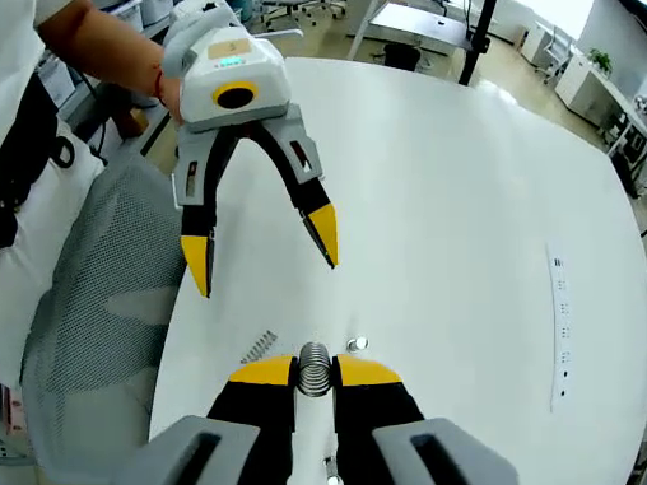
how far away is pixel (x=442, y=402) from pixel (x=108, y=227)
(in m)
0.456 m
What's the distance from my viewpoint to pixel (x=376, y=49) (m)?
2.104 m
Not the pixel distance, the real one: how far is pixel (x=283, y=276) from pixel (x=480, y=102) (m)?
0.626 m
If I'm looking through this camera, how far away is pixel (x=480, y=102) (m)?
0.525 m
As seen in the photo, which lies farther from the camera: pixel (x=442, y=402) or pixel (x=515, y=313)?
pixel (x=515, y=313)
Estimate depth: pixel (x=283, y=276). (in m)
0.330 m
